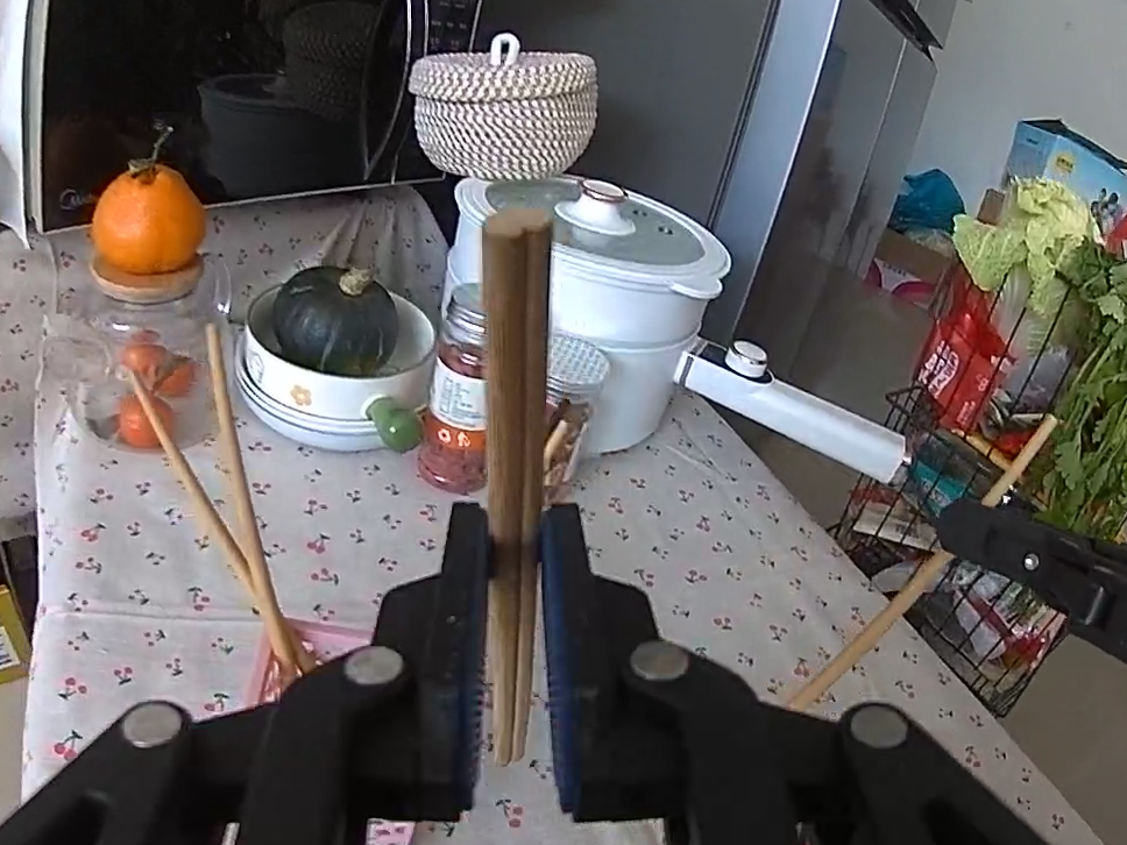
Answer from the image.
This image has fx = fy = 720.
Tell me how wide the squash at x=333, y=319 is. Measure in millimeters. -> About 99 millimeters.
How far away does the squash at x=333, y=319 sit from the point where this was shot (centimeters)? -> 51.4 centimeters from the camera.
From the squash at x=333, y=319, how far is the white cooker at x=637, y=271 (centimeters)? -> It comes to 22.2 centimeters.
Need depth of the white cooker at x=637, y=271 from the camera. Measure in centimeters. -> Somewhere near 50.2 centimeters.
